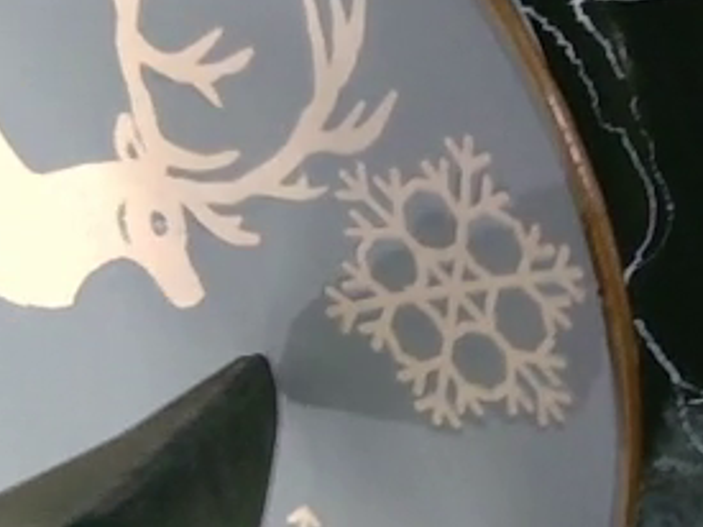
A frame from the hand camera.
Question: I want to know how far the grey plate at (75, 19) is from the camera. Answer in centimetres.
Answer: I'd estimate 15.4 cm.

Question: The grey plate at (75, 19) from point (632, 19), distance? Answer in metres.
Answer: I get 0.081 m.

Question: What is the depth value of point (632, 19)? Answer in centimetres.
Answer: Somewhere near 13.3 cm.

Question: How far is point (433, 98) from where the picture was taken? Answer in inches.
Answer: Looks like 5.2 in.

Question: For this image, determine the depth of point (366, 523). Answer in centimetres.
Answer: I'd say 16.2 cm.

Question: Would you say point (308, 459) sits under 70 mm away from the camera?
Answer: no

